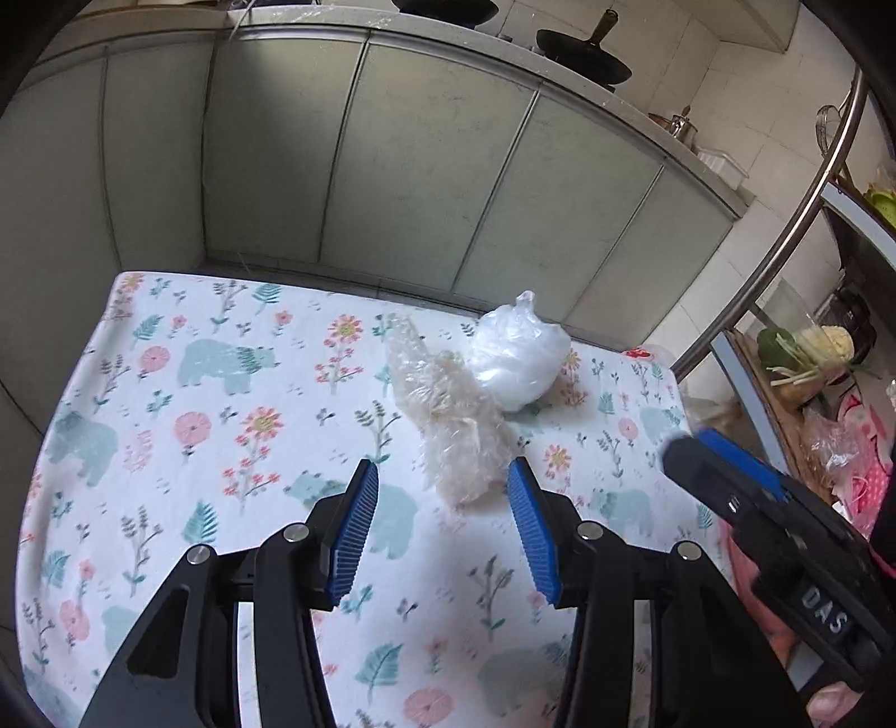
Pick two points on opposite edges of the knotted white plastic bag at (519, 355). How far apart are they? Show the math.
Actual span ≈ 6.1 cm
Edges: (486, 315), (548, 390)
Span in the image = sqrt((548 - 486)^2 + (390 - 315)^2) = 97 px
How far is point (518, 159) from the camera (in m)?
0.690
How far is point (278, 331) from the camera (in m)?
0.201
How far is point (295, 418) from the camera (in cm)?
17.4
